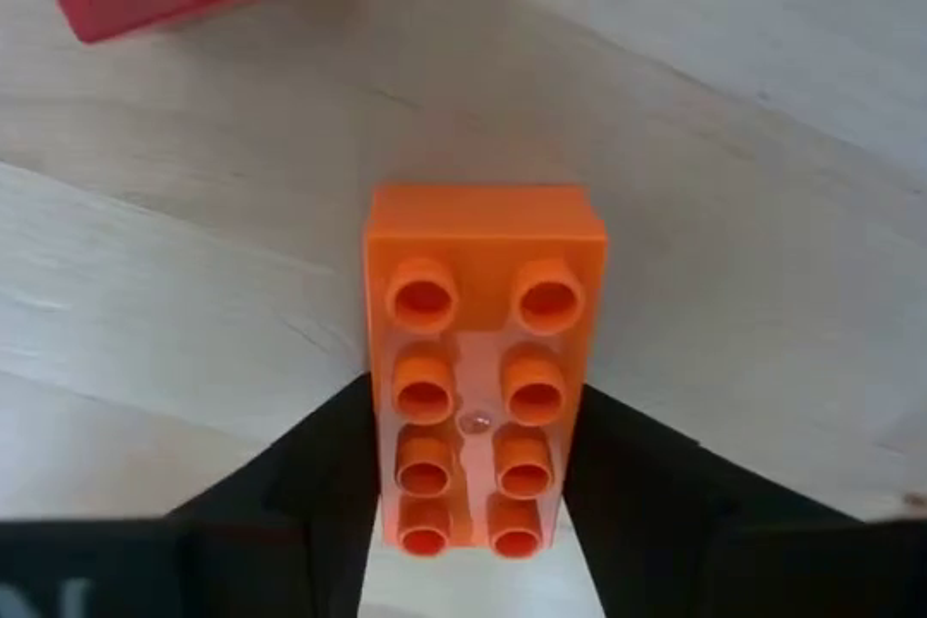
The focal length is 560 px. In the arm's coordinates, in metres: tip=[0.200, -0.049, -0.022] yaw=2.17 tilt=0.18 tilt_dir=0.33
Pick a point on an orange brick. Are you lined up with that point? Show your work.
Orange brick: pixel (481, 359)
Spot straight below the gripper: (478, 401)
Offset right in the image ≈ -0.002 m
Offset up in the image ≈ 0.023 m
Image right, in the arm's axes = (cos(yaw), sin(yaw)) = (cos(2.17), sin(2.17)) = (-0.564, 0.826)
Image up, in the arm's axes = (-sin(yaw), cos(yaw)) = (-0.826, -0.564)
Move = offset right × image right + offset up × image up = -0.002 × (-0.564, 0.826) + 0.023 × (-0.826, -0.564) = (-0.018, -0.015) m
Goal = tip + move = (0.200, -0.049) + (-0.018, -0.015) = (0.182, -0.064) m
Distance to move = √((-0.018)² + (-0.015)²) = 0.023 m
Lined up (within 0.02 m)? 0.023 ≥ 0.02, so no
